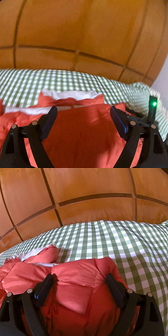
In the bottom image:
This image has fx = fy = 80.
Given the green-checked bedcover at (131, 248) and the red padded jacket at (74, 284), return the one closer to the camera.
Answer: the red padded jacket
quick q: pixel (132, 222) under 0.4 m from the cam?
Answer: yes
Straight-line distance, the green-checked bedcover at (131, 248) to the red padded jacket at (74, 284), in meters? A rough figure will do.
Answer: 0.18 m
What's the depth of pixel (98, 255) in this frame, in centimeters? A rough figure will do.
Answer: 21 cm
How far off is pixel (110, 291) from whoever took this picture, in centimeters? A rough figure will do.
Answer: 8 cm
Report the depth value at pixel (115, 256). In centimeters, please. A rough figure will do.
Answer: 19 cm
